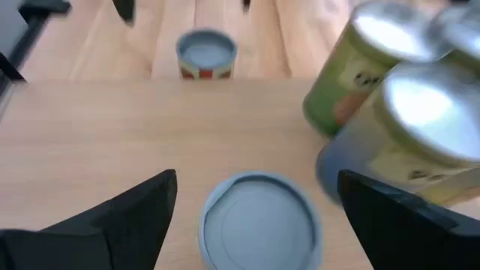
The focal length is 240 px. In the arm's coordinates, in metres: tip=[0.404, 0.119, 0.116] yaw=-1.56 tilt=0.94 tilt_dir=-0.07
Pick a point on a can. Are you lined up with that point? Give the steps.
Can: pixel (385, 37)
Where the gripper would land if lowered straight down: (240, 223)
Gap right in the picture ~ 0.090 m
Gap up in the picture ~ 0.103 m
Picture right, in the arm's axes = (cos(yaw), sin(yaw)) = (cos(-1.56), sin(-1.56)) = (0.011, -1.000)
Picture up, in the arm's axes = (-sin(yaw), cos(yaw)) = (1.000, 0.011)
Move = gap right * picture right + gap up * picture up = 0.090 * (0.011, -1.000) + 0.103 * (1.000, 0.011) = (0.104, -0.089) m
Target = tip + move = (0.404, 0.119) + (0.104, -0.089) = (0.508, 0.030) m
Distance to move = sqrt(0.104**2 + (-0.089)**2) = 0.137 m
Lined up (within 0.02 m)? 0.137 >= 0.02, so no
